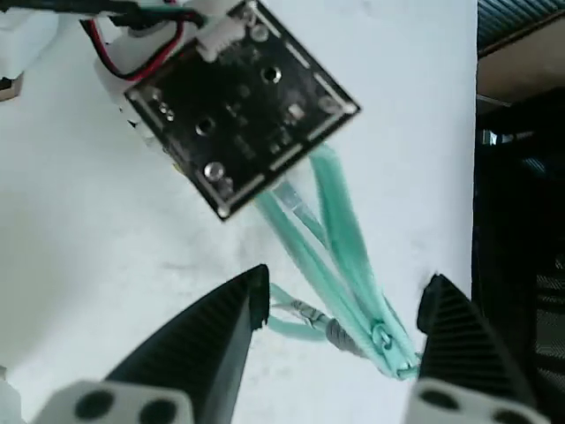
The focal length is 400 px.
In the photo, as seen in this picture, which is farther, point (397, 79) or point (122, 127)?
point (397, 79)

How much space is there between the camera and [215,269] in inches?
12.55

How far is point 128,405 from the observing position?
7.2 cm

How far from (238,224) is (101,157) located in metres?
0.11

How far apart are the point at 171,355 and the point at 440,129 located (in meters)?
0.46

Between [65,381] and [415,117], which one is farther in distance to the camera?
[415,117]

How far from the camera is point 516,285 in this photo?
599mm

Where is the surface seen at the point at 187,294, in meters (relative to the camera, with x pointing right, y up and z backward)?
(-0.079, -0.063, -0.306)

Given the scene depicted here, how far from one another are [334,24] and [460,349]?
35.9 centimetres

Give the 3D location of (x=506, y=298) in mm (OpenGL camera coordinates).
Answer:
(325, -129, -603)

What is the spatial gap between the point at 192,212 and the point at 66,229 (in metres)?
0.09

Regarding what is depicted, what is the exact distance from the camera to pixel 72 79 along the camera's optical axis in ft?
0.85

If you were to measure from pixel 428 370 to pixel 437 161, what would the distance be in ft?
1.40

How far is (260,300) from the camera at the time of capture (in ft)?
0.42

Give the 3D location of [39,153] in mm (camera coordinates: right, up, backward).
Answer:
(-158, 37, -250)

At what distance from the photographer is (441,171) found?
1.582 ft

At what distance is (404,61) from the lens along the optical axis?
0.44 meters

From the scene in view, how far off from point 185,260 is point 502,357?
25.0 cm

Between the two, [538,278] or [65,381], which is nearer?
[65,381]

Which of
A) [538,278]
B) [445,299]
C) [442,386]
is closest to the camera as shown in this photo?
[442,386]

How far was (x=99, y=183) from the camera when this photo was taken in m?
0.27

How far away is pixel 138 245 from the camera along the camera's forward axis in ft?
0.93

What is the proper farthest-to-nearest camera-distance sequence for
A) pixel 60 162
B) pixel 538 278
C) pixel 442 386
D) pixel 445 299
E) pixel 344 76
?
pixel 538 278 > pixel 344 76 > pixel 60 162 > pixel 445 299 > pixel 442 386
